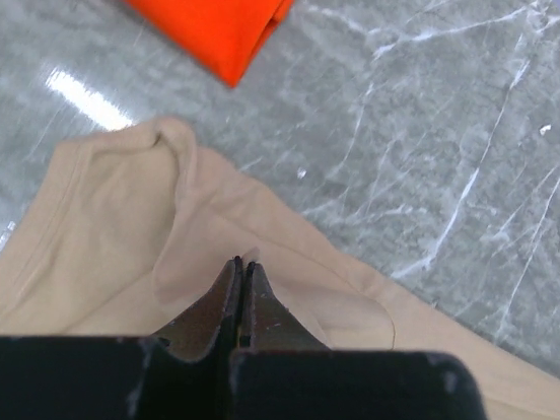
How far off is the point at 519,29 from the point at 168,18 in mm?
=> about 313 mm
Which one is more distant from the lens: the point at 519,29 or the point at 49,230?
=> the point at 519,29
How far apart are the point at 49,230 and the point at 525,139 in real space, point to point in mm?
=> about 410 mm
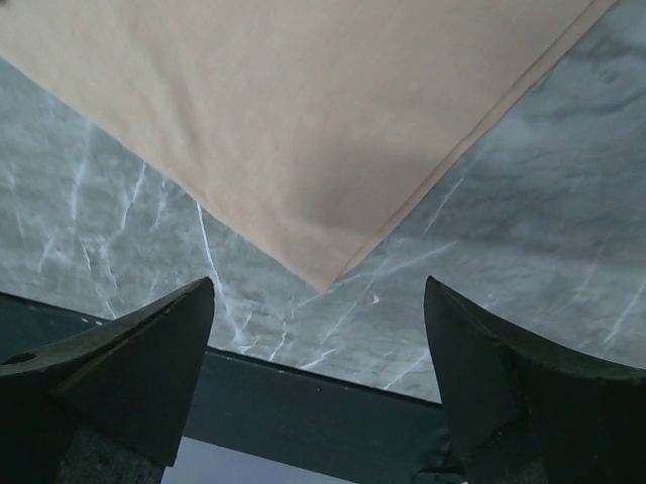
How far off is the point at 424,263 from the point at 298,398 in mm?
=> about 143 mm
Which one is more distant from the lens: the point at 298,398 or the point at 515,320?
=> the point at 298,398
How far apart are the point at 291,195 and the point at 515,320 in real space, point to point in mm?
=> about 125 mm
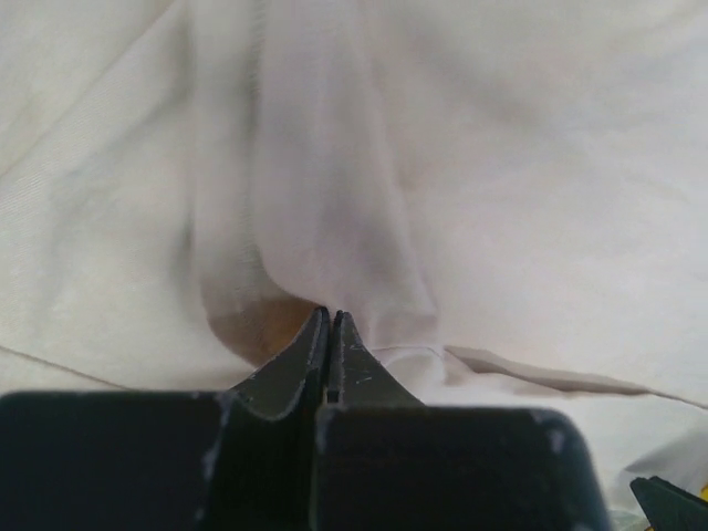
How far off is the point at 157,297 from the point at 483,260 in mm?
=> about 143 mm
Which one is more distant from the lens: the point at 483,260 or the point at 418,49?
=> the point at 483,260
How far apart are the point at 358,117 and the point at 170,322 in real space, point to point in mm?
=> about 110 mm
